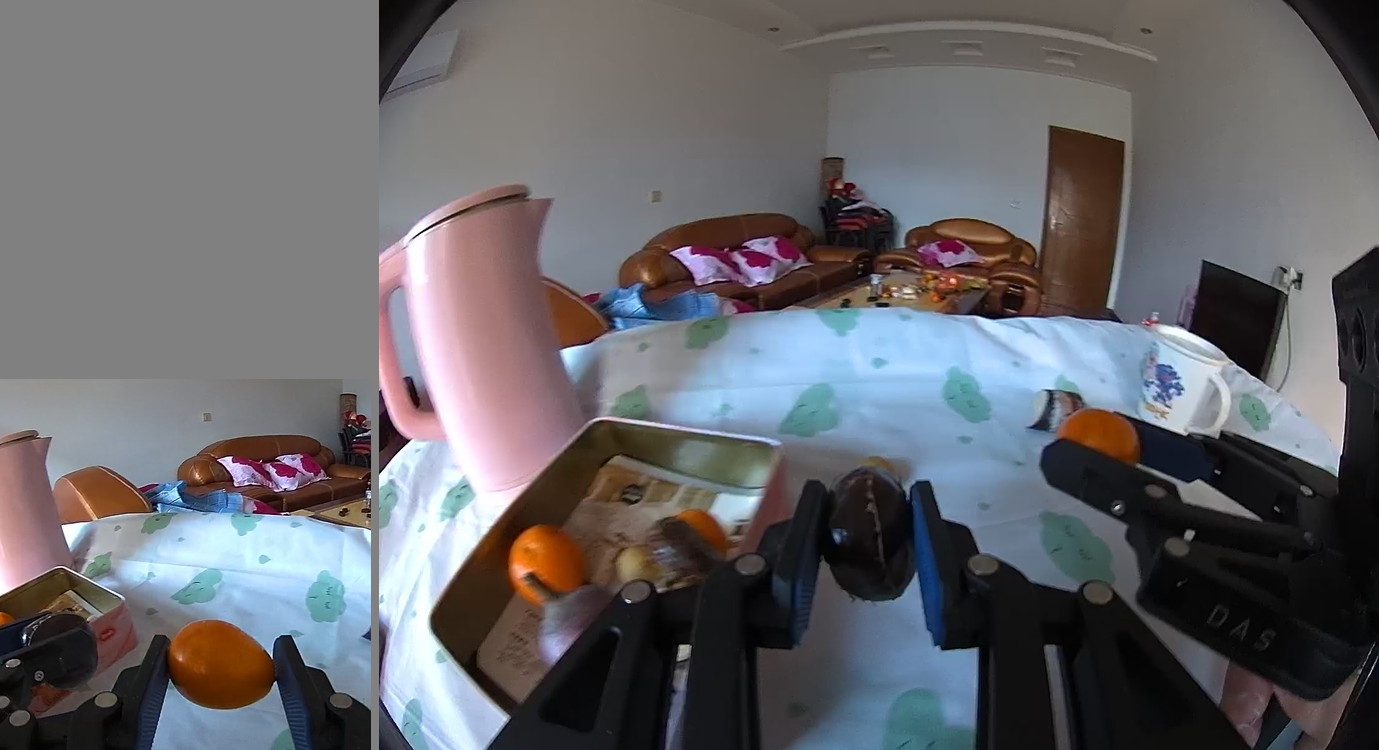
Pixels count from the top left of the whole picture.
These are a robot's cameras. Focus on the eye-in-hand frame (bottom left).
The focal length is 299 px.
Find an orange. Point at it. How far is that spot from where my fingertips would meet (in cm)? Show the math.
Where the fingertips would meet: pixel (223, 648), depth ≈ 12.9 cm
Orange: pixel (220, 663), depth ≈ 9.9 cm
Forward = object depth − fingertip depth = 9.9 − 12.9 = -3.0 cm
Right of the fingertips ≈ -0.1 cm
Down from the fingertips ≈ -0.3 cm
Total distance = √(forward² + right² + down²) = √((-3.0)² + (-0.1)² + (-0.3)²) = 3.0 cm
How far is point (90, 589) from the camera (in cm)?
30.2
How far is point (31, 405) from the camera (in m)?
1.773
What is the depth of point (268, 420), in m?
3.121
